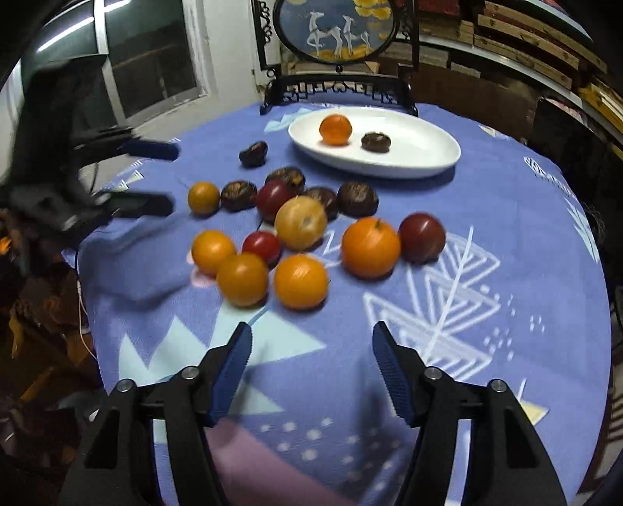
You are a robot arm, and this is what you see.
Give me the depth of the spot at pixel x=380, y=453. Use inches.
It's about 3.8 inches away.
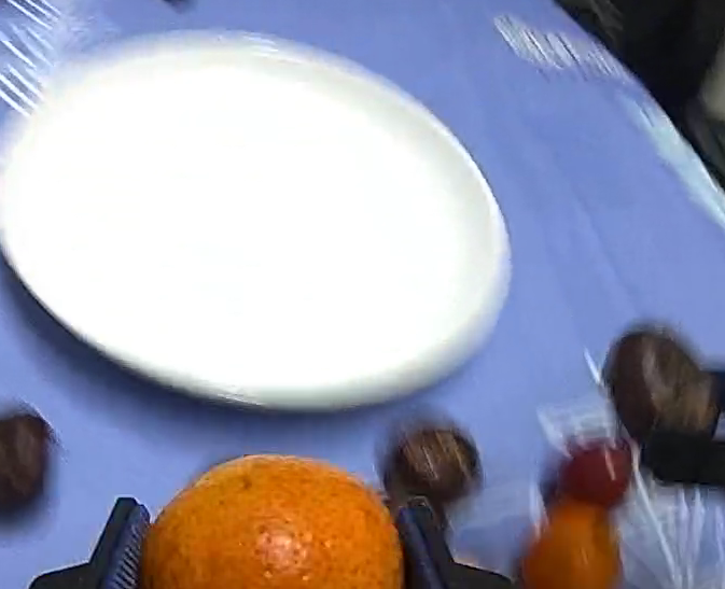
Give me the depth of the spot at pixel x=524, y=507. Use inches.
It's about 11.2 inches away.
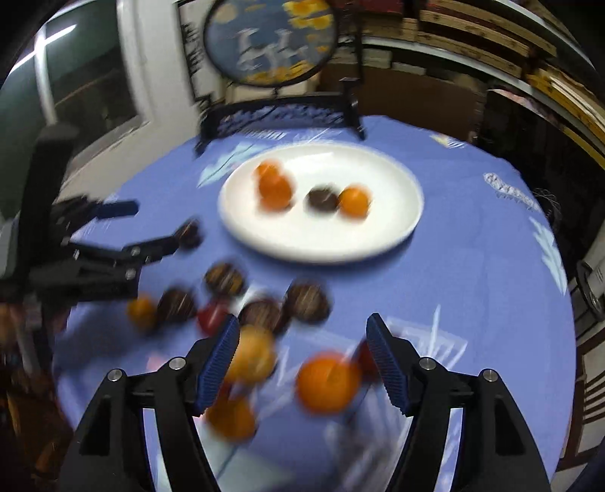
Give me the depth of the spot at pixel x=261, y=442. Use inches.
It's about 5.1 inches away.
